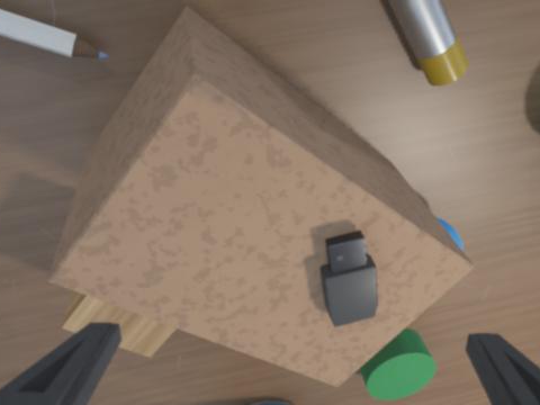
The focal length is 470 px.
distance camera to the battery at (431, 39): 19 cm.
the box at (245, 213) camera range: 14 cm.
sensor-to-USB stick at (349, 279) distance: 15 cm.
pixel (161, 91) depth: 14 cm.
